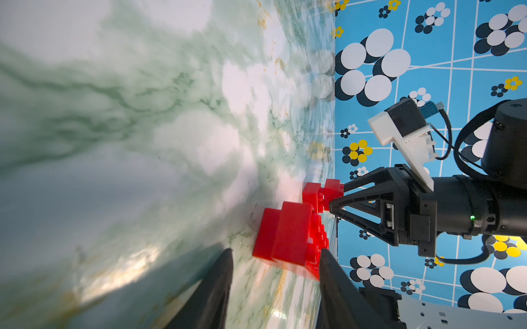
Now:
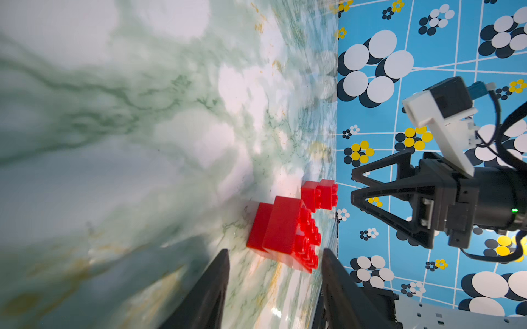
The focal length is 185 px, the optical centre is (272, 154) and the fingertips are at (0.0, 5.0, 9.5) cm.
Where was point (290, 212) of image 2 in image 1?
[297, 218]
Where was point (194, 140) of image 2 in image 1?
[197, 145]
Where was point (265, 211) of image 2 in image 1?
[271, 217]
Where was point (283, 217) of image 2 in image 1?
[289, 223]
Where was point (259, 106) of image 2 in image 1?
[263, 106]
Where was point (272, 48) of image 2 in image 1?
[275, 45]
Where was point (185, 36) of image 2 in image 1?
[187, 28]
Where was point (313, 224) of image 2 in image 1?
[323, 230]
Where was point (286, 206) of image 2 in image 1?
[293, 212]
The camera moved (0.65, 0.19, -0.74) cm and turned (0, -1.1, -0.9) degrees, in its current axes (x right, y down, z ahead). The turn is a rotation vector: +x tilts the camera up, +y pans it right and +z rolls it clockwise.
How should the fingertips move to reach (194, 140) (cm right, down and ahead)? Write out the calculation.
Match in image 1: (197, 145)
Lens distortion: small
Without the rotation = (197, 145) rotated by (0, 1.1, 0.9) degrees = (201, 144)
Parallax in x = 201 - 194 = 7 px, too small to triangulate
Depth ≈ 8.6 cm
Right of the camera = (x - centre x) * depth / focal length = (194 - 272) * 8.6 / 185 = -3.6 cm
Down from the camera = (y - centre y) * depth / focal length = (140 - 154) * 8.6 / 185 = -0.7 cm
Offset = (right, down, depth) - fingertips = (-3.6, -0.7, 8.6) - (0.0, 5.0, 9.5) = (-3.6, -5.7, -0.9) cm
Between the fingers? no
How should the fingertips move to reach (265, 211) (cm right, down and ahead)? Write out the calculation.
Match in image 1: (271, 217)
Lens distortion: small
Without the rotation = (271, 217) rotated by (0, 1.1, 0.9) degrees = (274, 217)
Parallax in x = 274 - 265 = 9 px, too small to triangulate
Depth ≈ 14.1 cm
Right of the camera ≈ -0.5 cm
Down from the camera ≈ 4.0 cm
Offset = (right, down, depth) - fingertips = (-0.5, 4.0, 14.1) - (0.0, 5.0, 9.5) = (-0.5, -1.0, 4.6) cm
Between the fingers? no
